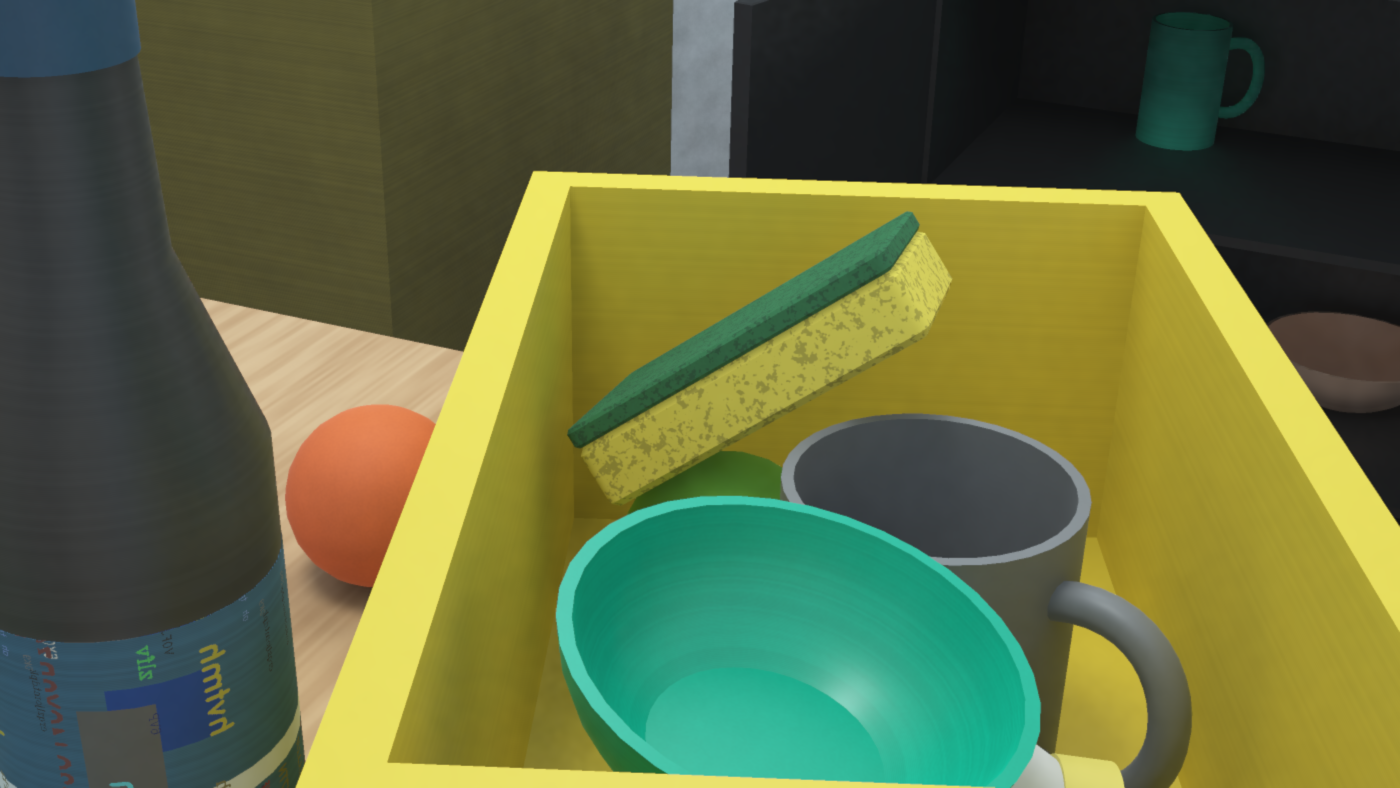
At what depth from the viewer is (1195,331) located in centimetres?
44.6

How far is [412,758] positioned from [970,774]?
10.8cm

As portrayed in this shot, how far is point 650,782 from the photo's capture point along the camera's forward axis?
261 mm

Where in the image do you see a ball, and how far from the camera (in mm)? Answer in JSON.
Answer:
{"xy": [355, 487], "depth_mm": 493}

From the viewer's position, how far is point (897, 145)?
131.0 cm

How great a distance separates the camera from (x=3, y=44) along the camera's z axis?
26.7 centimetres

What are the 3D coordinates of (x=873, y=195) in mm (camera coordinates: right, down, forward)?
(53, -60, 509)

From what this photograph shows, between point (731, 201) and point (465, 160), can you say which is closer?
point (731, 201)

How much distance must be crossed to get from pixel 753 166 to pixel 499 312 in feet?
2.396

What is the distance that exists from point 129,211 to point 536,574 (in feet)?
0.648

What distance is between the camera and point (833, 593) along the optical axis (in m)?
0.361

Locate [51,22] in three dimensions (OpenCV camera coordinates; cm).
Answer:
(-10.3, -5.9, 26.7)

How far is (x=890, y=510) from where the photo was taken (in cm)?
45.2

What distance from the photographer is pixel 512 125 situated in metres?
1.529

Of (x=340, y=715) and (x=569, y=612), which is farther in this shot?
(x=569, y=612)

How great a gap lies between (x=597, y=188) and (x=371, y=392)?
18.0 centimetres

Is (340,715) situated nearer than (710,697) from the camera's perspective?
Yes

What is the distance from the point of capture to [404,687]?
282mm
